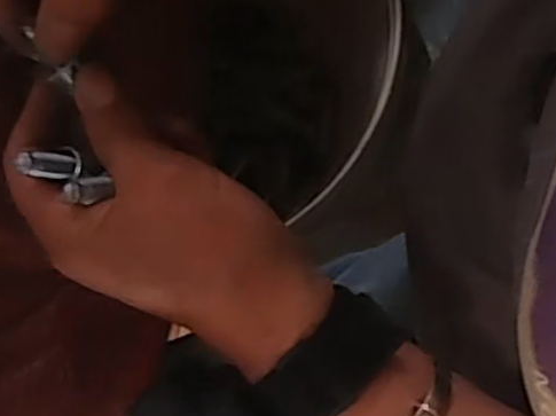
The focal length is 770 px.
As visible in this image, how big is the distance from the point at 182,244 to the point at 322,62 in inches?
16.04

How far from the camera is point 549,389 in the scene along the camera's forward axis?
22.8 centimetres

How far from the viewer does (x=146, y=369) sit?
1.052 feet

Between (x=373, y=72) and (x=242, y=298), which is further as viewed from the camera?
(x=373, y=72)

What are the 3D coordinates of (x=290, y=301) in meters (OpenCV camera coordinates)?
(0.004, 0.031, 0.252)

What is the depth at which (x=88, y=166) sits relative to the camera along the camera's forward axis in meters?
0.27

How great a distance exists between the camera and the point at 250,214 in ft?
0.84

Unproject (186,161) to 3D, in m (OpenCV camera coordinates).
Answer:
(-0.031, -0.016, 0.259)

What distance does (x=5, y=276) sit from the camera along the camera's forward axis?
0.29 metres

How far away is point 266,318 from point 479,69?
15.7cm

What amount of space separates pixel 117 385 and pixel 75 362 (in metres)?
0.02

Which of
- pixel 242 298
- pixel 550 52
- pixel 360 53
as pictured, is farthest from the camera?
pixel 360 53

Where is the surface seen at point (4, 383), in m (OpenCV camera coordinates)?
(-0.106, 0.068, 0.287)

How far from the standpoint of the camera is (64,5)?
246 millimetres

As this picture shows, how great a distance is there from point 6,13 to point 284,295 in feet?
0.43

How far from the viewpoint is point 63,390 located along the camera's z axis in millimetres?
299

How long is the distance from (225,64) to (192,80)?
30 millimetres

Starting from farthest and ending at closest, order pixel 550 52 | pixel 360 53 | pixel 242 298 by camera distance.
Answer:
pixel 360 53 → pixel 550 52 → pixel 242 298

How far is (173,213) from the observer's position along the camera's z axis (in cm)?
25.1

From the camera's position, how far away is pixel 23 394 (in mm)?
290

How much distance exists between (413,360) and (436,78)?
146 millimetres

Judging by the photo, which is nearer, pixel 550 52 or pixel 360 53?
pixel 550 52

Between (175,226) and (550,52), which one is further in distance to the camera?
(550,52)
